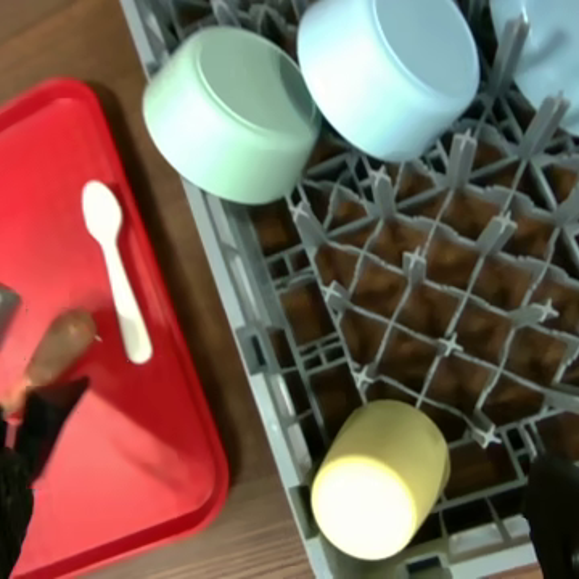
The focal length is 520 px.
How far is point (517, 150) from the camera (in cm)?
35.6
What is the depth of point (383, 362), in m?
0.38
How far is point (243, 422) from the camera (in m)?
0.40
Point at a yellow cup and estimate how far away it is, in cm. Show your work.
Position in the image: (372, 473)
Opposite edges: (328, 450), (431, 511)
Apparent span = √((431 − 328)² + (511 − 450)²) = 120 px
Physical span ≈ 6.5 cm
Depth = focal length × physical span / apparent span = 520 × 6.5 / 120 = 28.2 cm
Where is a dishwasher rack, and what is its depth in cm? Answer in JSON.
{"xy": [444, 274], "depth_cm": 37.3}
